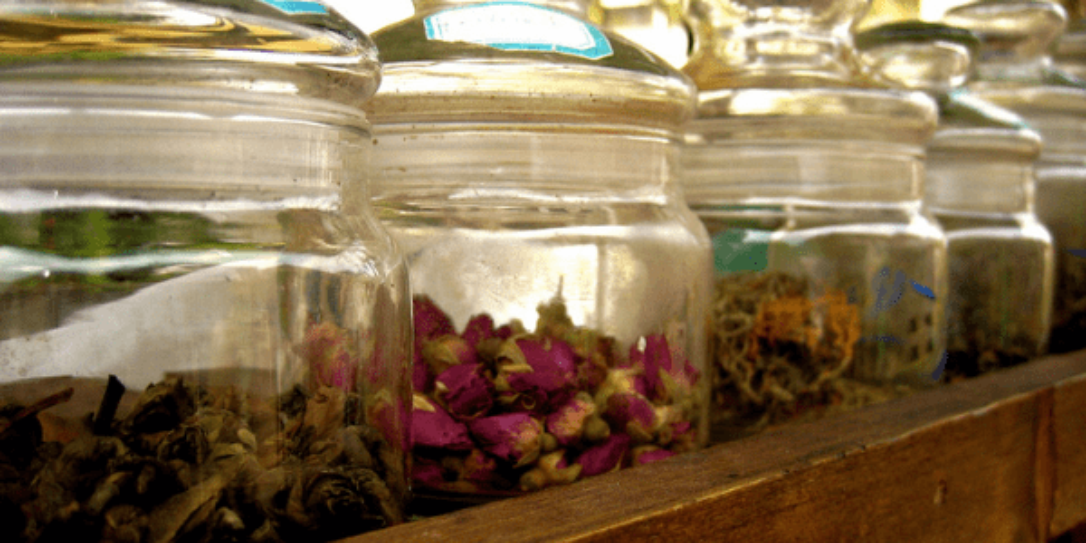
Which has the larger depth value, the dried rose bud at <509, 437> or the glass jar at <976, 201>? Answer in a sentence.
The glass jar is the more distant one.
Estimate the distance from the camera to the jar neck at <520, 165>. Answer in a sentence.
It's about 491 mm away.
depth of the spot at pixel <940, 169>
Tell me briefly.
736 mm or so.
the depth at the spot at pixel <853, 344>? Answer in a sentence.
The depth is 620 mm.
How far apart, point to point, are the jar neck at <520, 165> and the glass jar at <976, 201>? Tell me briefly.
About 324 mm apart.
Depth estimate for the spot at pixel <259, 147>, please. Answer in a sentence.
It's roughly 405 mm from the lens.
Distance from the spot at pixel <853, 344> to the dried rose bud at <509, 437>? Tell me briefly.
Roughly 202 mm in a straight line.
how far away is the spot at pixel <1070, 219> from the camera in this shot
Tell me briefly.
About 856 mm.
